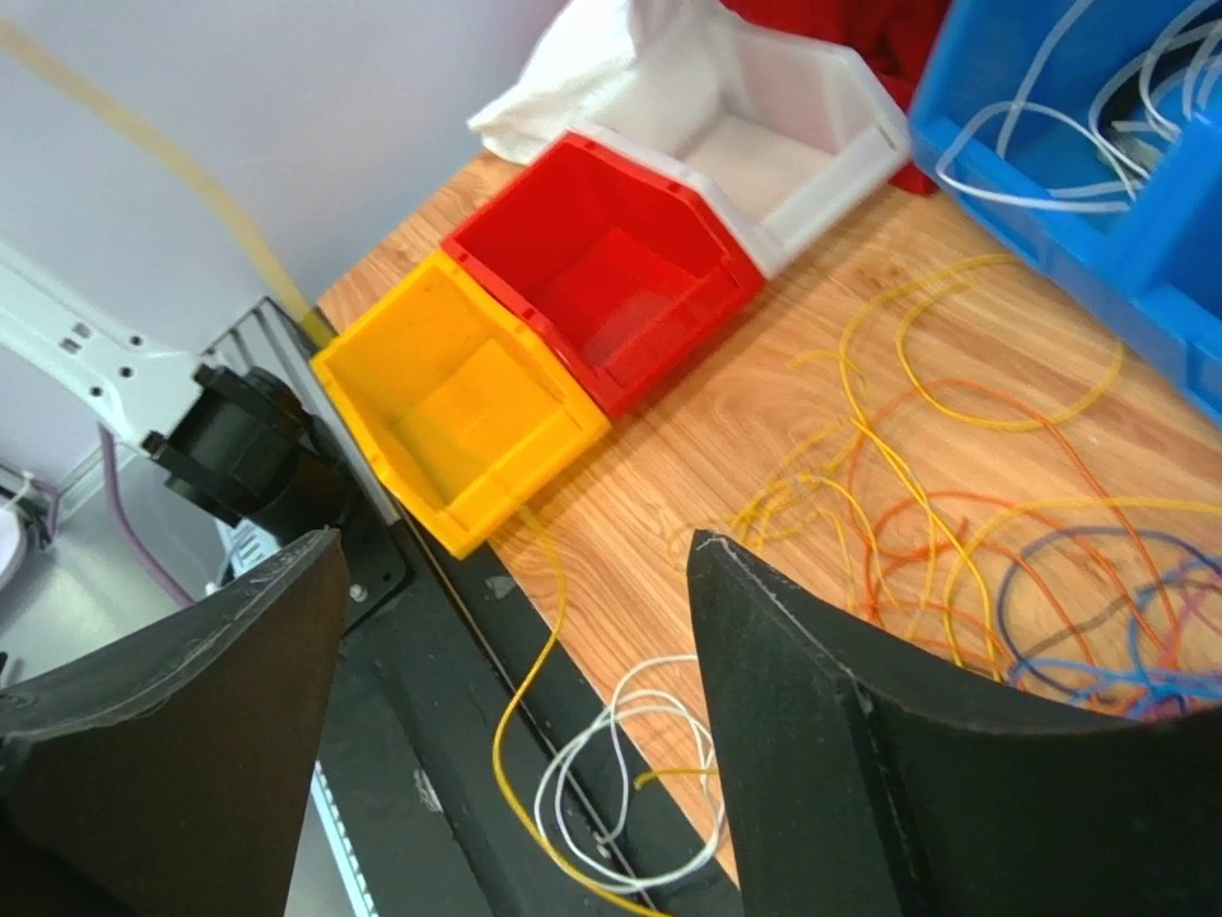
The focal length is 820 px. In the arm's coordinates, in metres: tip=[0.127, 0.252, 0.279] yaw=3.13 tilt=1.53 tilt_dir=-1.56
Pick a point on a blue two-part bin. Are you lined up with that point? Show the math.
Blue two-part bin: at (1185, 269)
Going straight down, the gripper lands at: (820, 840)
Error right in the image: about 0.198 m
Error up in the image: about 0.182 m
Image right, in the arm's axes = (cos(yaw), sin(yaw)) = (cos(3.13), sin(3.13)) = (-1.000, 0.012)
Image up, in the arm's axes = (-sin(yaw), cos(yaw)) = (-0.012, -1.000)
Move = error right * image right + error up * image up = 0.198 * (-1.000, 0.012) + 0.182 * (-0.012, -1.000) = (-0.200, -0.180) m
Goal = tip + move = (0.127, 0.252) + (-0.200, -0.180) = (-0.073, 0.072) m
Length of the move = sqrt((-0.200)^2 + (-0.180)^2) = 0.269 m
Lined up (within 0.02 m)? 0.269 >= 0.02, so no
